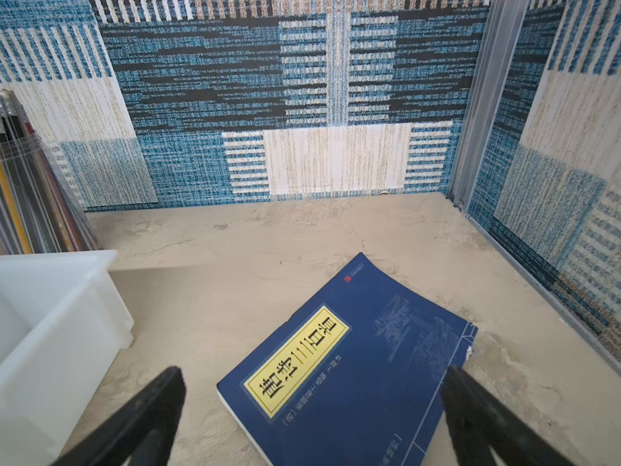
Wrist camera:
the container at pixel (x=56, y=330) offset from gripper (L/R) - left by 163 mm
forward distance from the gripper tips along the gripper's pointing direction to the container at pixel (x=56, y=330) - 66 mm
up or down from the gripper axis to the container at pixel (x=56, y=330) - down
